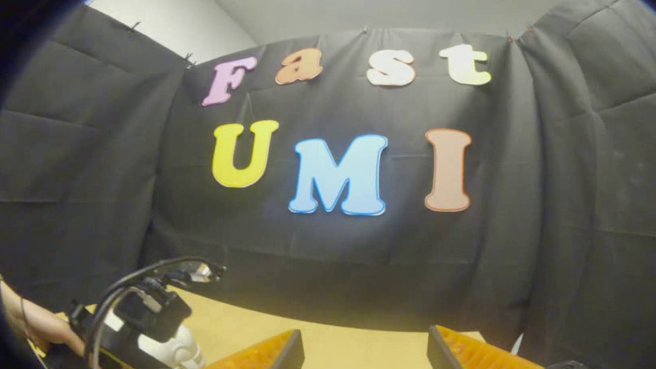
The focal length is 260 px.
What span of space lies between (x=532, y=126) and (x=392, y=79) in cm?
55.6

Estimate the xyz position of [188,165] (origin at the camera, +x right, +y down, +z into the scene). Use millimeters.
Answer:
(-671, -120, 1098)

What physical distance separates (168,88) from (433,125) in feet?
4.841

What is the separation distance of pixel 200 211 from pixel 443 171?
97.5 centimetres

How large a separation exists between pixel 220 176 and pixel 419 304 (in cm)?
94.0

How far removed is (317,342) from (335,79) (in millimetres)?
1034

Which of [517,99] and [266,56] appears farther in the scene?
[266,56]

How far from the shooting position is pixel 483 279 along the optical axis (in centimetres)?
63.9

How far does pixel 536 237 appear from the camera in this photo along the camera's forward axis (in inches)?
23.06

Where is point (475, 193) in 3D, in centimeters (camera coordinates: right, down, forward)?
(46.6, 2.3, 71.2)

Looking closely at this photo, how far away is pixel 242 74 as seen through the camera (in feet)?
3.755

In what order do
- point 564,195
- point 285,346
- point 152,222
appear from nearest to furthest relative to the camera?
point 285,346 → point 564,195 → point 152,222

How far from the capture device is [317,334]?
0.571 meters

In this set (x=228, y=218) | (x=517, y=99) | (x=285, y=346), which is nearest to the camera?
(x=285, y=346)

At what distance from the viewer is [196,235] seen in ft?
3.258

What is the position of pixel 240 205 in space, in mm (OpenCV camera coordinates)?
(-345, 86, 956)

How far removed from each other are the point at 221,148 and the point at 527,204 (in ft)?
3.937

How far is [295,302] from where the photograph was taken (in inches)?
31.65

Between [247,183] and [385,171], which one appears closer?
[385,171]

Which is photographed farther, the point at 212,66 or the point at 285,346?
the point at 212,66

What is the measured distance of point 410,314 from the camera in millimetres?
688

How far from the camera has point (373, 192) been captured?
2.660 ft

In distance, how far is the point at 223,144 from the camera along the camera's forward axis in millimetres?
1059
